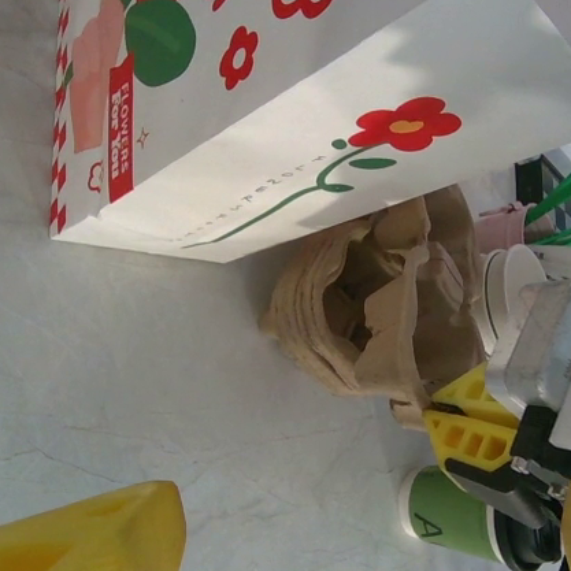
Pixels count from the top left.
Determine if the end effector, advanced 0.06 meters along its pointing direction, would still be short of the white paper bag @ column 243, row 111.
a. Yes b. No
a.
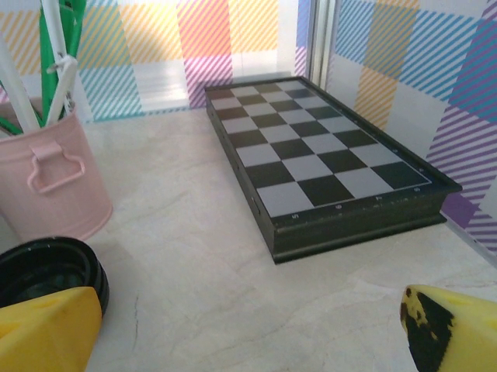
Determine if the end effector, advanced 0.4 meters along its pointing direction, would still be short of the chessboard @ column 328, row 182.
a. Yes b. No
b.
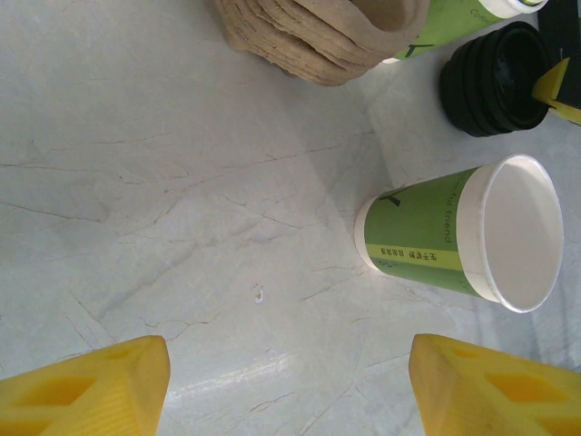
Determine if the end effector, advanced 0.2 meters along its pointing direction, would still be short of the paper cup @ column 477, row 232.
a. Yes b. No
b.
